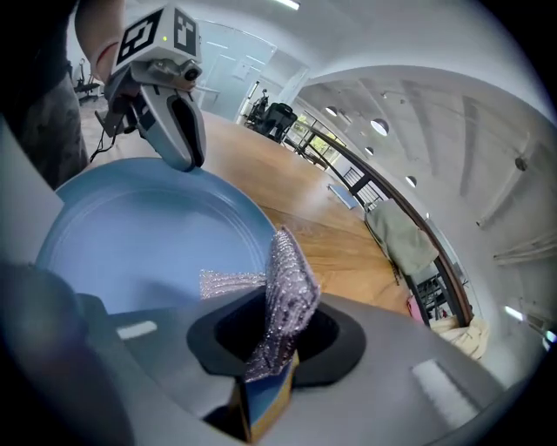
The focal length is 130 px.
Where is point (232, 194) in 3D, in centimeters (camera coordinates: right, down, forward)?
(-5.8, -3.6, 15.9)

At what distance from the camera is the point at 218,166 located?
22.1 centimetres

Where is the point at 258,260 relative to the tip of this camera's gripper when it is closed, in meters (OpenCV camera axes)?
(-0.015, -0.013, 0.029)

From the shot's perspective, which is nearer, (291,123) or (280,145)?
(280,145)

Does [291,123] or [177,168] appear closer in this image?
[177,168]

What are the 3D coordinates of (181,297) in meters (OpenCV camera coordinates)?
(-0.083, 0.064, 0.088)

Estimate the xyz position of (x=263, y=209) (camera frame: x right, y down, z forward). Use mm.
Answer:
(-24, -22, 210)

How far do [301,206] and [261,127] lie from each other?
2.35m

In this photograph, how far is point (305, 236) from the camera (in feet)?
0.74

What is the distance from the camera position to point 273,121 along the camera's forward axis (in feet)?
6.19

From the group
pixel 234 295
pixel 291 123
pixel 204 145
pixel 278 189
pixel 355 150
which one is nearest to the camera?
pixel 234 295

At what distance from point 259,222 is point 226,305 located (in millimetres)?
97

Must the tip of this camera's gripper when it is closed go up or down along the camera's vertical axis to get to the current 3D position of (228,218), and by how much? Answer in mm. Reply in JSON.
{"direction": "up", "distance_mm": 59}

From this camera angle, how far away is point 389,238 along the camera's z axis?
1.428 ft

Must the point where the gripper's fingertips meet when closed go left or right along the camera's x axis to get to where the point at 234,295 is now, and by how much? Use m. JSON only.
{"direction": "left", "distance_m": 0.024}

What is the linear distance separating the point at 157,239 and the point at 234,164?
21.3 centimetres

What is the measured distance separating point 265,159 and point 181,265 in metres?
0.34

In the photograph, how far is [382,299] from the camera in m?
0.24

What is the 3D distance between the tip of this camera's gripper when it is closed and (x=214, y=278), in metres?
0.05

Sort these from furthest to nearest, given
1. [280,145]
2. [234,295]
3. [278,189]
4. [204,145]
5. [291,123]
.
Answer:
[291,123], [280,145], [278,189], [204,145], [234,295]

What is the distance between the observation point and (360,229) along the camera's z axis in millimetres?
440

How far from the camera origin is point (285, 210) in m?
0.24

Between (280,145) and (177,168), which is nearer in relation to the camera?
(177,168)

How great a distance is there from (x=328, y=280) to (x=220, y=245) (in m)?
0.16

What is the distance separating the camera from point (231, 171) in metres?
0.23

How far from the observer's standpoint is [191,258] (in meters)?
0.12

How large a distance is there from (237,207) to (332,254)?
0.19m
